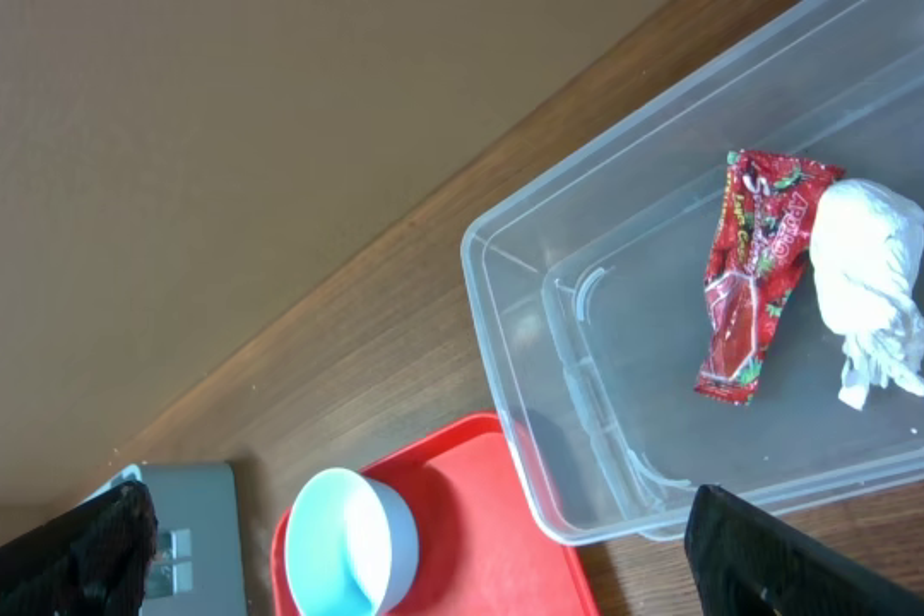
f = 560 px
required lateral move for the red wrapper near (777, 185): right
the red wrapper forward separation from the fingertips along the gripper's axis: 22 cm
